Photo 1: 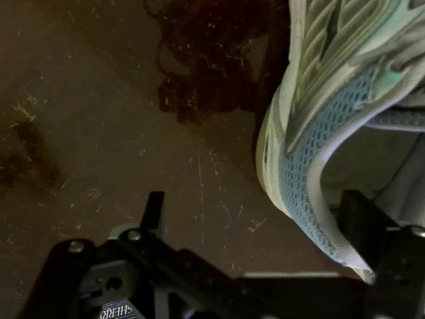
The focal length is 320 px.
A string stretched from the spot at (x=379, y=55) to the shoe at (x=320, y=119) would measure 0.033 m.
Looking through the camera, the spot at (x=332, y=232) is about 0.159 m away.
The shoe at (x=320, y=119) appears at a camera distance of 0.146 m.
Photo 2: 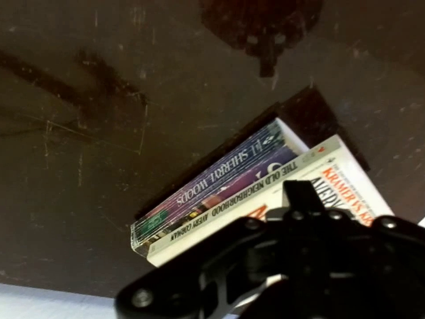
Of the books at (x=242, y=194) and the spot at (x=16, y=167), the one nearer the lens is the books at (x=242, y=194).
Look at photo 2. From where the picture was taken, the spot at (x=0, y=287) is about 0.396 m away.
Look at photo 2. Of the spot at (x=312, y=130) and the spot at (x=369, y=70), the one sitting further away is the spot at (x=312, y=130).
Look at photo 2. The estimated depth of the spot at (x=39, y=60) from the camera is 0.214 m.
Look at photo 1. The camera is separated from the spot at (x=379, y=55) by 0.125 m.
